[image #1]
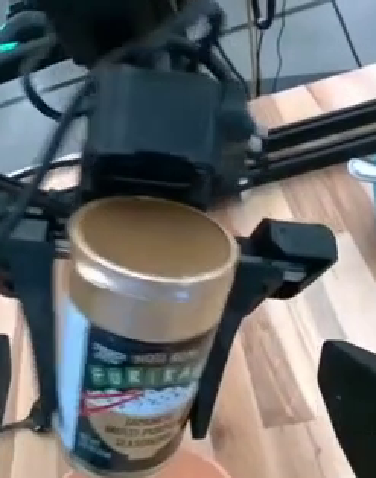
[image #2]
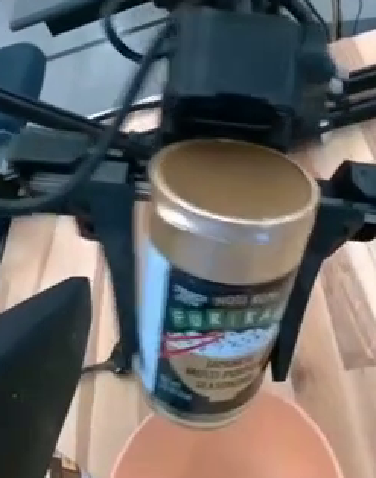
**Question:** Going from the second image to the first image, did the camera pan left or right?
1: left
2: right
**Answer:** 2

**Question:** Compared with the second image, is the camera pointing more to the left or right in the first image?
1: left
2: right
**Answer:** 2

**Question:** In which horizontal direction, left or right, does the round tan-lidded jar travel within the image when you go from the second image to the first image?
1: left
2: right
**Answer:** 1

